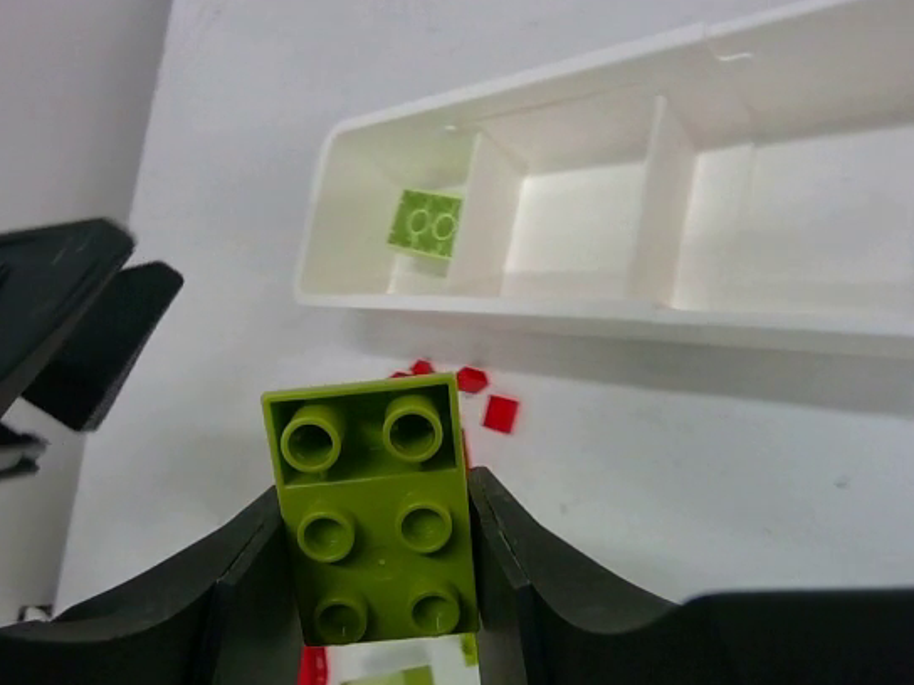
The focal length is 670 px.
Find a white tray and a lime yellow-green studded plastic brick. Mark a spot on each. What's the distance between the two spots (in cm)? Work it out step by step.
White tray: pixel (735, 185), depth ~ 25.3 cm
Lime yellow-green studded plastic brick: pixel (368, 454), depth ~ 11.9 cm
Offset in the image plane ~ 16.0 cm
Depth offset = 25.3 - 11.9 = 13.4 cm
Straight-line distance = sqrt(offset in the image plane**2 + depth offset**2) = sqrt(16.0**2 + 13.4**2) = 20.9 cm
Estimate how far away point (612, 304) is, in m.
0.21
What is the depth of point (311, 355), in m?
0.43
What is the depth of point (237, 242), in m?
0.52
